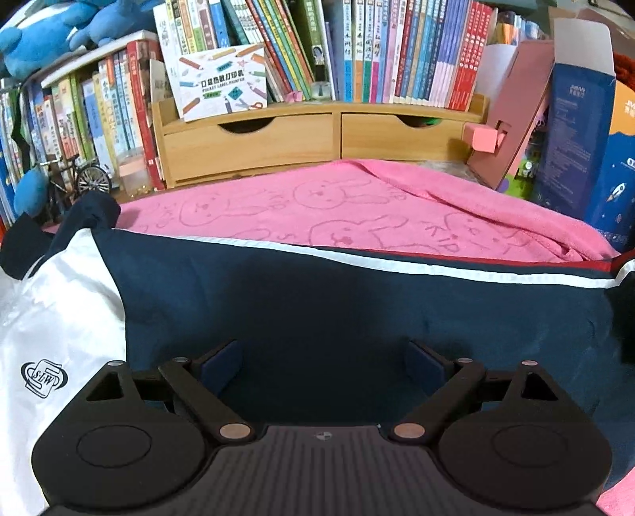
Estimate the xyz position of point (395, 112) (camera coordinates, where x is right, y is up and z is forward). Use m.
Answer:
(0.098, 0.224, 0.358)

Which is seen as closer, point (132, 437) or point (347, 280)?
point (132, 437)

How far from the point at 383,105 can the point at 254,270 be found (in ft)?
1.019

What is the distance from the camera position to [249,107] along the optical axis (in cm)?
33.2

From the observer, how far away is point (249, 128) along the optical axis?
1.130ft

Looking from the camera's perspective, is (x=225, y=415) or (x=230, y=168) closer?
(x=225, y=415)

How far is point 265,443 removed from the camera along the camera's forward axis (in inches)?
2.06

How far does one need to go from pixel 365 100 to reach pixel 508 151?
203mm

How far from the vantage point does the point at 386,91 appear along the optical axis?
36.1 centimetres

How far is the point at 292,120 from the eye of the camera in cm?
34.3

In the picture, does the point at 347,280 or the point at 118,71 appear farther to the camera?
the point at 118,71

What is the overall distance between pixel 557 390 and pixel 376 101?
0.413 m

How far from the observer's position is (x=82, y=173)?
316 mm

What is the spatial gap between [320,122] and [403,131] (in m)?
0.116

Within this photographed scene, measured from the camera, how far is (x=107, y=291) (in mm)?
169

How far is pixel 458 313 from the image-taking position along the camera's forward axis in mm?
160

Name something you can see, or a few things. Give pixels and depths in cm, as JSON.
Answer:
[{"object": "navy jacket", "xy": [356, 310], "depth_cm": 16.1}, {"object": "pink towel", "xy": [317, 209], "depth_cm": 28.6}]

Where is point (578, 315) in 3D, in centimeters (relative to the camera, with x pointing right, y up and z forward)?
(18.1, -2.9, 15.2)
